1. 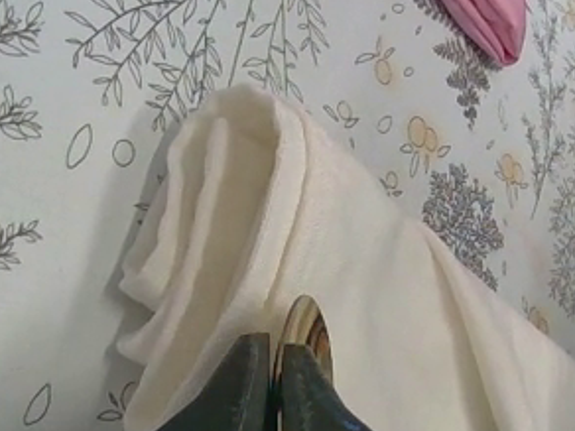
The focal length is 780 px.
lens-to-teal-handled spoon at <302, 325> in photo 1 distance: 16.0 cm
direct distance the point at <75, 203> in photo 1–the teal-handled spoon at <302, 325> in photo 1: 5.5 cm
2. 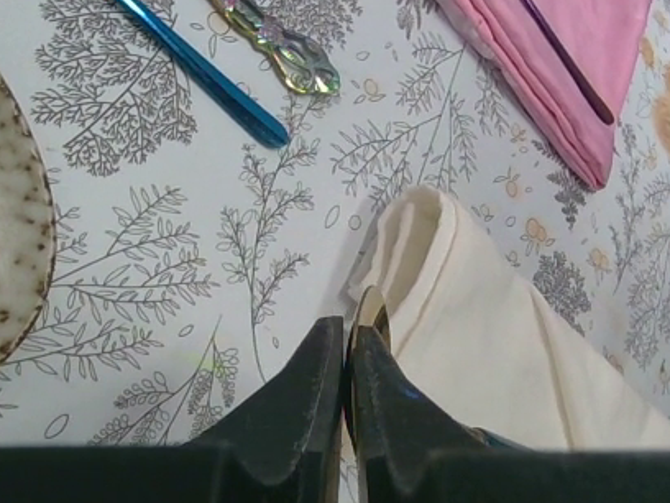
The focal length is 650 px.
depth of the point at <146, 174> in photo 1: 18.1 cm
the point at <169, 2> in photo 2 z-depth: 22.7 cm
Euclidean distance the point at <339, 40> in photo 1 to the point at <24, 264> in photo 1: 12.6 cm
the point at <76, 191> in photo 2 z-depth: 19.7 cm
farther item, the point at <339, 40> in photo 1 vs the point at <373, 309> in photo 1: the point at <339, 40> in photo 1
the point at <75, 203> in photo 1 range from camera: 16.6 cm
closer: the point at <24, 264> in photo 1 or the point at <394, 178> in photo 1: the point at <24, 264> in photo 1
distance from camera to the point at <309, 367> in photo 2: 11.3 cm
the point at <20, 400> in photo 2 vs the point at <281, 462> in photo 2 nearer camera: the point at <281, 462> in photo 2
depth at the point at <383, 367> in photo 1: 20.5 cm
